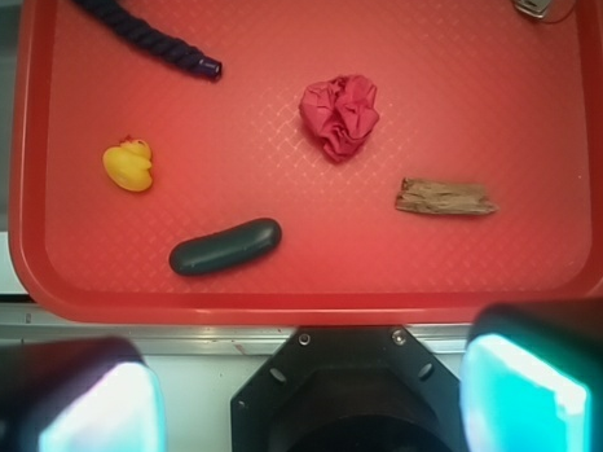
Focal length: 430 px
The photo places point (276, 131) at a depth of 0.28 meters.
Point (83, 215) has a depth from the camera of 0.28 meters.
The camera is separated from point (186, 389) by 0.28 meters.
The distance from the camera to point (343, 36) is 0.29 meters.
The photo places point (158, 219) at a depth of 0.28 meters.
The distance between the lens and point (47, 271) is 0.27 meters.
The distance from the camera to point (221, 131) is 0.28 meters.
